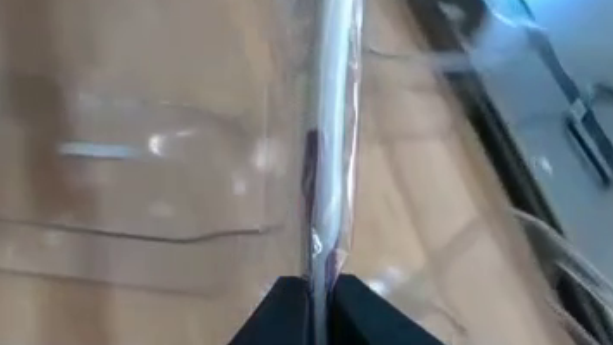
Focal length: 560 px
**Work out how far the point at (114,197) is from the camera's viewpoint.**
Roughly 0.358 meters from the viewpoint.

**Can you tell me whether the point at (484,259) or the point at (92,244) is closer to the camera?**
The point at (92,244) sits closer.

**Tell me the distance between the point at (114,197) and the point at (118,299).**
Roughly 0.070 meters in a straight line.

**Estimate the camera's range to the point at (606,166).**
The depth is 1.949 meters.

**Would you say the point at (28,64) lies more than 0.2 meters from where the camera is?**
yes

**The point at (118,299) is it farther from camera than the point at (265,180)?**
no

